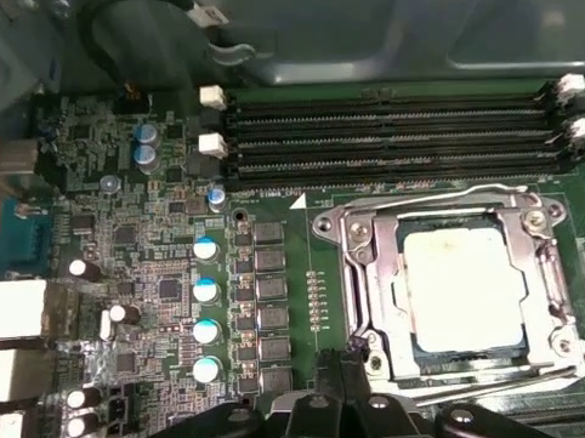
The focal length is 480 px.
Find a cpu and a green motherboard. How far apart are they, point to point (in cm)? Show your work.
Cpu: pixel (458, 293), depth ≈ 17.6 cm
Green motherboard: pixel (165, 249), depth ≈ 18.2 cm
Gap across the image ≈ 11.0 cm
Depth gap = 18.2 - 17.6 = 0.6 cm
Total distance = sqrt(gap across the image^2 + depth gap^2) = sqrt(11.0^2 + 0.6^2) = 11.0 cm
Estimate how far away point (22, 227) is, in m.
0.173
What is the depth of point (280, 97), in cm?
20.7
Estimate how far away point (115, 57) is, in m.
0.181
